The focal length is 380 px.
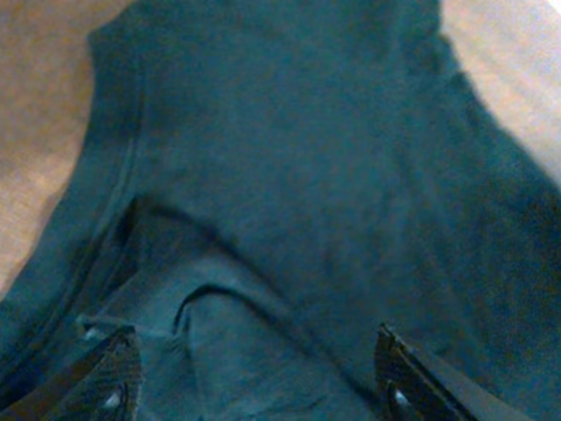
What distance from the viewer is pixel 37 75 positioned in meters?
0.155

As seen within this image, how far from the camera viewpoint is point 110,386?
7.6 cm

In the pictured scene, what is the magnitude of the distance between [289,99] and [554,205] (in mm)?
234

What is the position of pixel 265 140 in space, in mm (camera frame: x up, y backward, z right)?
(36, -198, -8)

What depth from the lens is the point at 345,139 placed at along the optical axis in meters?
0.221

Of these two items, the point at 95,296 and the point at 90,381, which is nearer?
the point at 90,381

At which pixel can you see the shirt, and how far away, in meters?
(236, 152), 0.191 meters

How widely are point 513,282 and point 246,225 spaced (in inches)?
7.91

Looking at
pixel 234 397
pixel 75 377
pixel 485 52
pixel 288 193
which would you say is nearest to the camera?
pixel 75 377

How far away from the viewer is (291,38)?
214 millimetres

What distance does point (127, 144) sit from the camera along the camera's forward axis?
0.550 feet

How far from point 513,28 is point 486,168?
12.7 centimetres

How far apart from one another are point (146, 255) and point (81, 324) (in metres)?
0.038

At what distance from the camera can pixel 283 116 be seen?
0.672 feet

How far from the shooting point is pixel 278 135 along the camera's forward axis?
0.202m

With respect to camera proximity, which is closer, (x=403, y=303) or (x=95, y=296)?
(x=95, y=296)

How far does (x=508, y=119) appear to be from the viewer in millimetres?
291

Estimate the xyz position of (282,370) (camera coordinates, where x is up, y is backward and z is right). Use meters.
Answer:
(-0.077, -0.184, 0.001)
